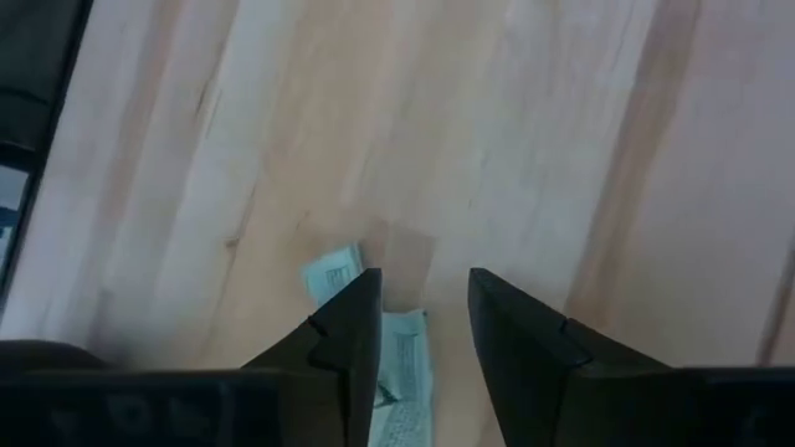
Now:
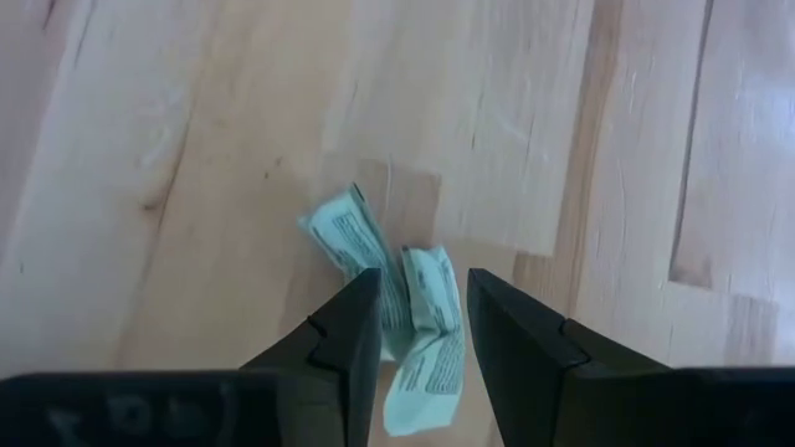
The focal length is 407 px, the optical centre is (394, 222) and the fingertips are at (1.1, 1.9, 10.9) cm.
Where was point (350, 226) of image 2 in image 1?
[344, 278]
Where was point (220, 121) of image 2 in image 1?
[275, 179]
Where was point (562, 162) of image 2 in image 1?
[578, 229]
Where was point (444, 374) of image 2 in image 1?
[395, 441]
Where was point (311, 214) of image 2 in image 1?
[313, 262]
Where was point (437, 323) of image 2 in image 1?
[385, 392]
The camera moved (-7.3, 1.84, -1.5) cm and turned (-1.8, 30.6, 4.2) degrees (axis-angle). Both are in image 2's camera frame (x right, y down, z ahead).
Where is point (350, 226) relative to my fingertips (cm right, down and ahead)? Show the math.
Match in image 1: (344, 278)
Lens distortion: small
Corrected for the turn = (344, 278) rotated by (1.8, -30.6, -4.2) degrees = (87, 291)
Parallax in x = 87 - 350 = -263 px
Pixels from centre = 87 - 394 = -307 px
Depth = (focal length * move right - pixels from centre * move ahead) / parallax = (407 * (-7.3) - (-307) * (-1.5)) / (-263) = (-2971.1 - 460.5) / (-263) = -3431.6 / (-263) = 13.0 cm
Right of the camera = (x - centre x) * depth / focal length = (350 - 394) * 13.0 / 407 = -1.4 cm
Down from the camera = (y - centre y) * depth / focal length = (226 - 222) * 13.0 / 407 = 0.1 cm
Offset = (right, down, depth) - fingertips = (-1.4, 0.1, 13.0) - (1.1, 1.9, 10.9) = (-2.5, -1.8, 2.1) cm
Is that point where the fingertips would close? no
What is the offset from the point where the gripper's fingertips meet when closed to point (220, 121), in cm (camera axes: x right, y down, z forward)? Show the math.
Match in image 1: (275, 179)
Lens distortion: small
Corrected for the turn = (275, 179) rotated by (1.8, -30.6, -4.2) degrees = (-48, 168)
Parallax in x = -48 - 220 = -268 px
Pixels from centre = -48 - 394 = -442 px
Depth = (focal length * move right - pixels from centre * move ahead) / parallax = (407 * (-7.3) - (-442) * (-1.5)) / (-268) = (-2971.1 - 663) / (-268) = -3634.1 / (-268) = 13.6 cm
Right of the camera = (x - centre x) * depth / focal length = (220 - 394) * 13.6 / 407 = -5.8 cm
Down from the camera = (y - centre y) * depth / focal length = (121 - 222) * 13.6 / 407 = -3.4 cm
Offset = (right, down, depth) - fingertips = (-5.8, -3.4, 13.6) - (1.1, 1.9, 10.9) = (-6.9, -5.3, 2.7) cm
Is that point where the fingertips would close? no
